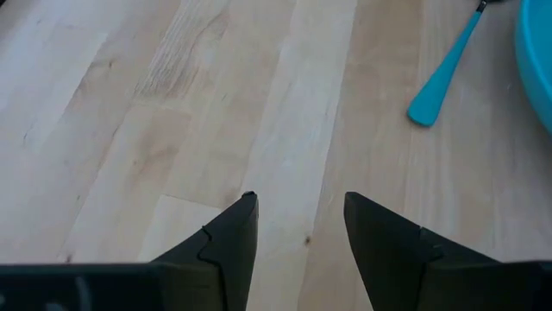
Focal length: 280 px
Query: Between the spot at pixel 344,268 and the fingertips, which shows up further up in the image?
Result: the fingertips
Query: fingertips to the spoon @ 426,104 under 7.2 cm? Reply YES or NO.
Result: NO
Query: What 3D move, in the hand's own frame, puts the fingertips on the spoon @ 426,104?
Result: 8.3 cm right, then 2.8 cm up, then 7.9 cm forward
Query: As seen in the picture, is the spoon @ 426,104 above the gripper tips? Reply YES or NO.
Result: YES
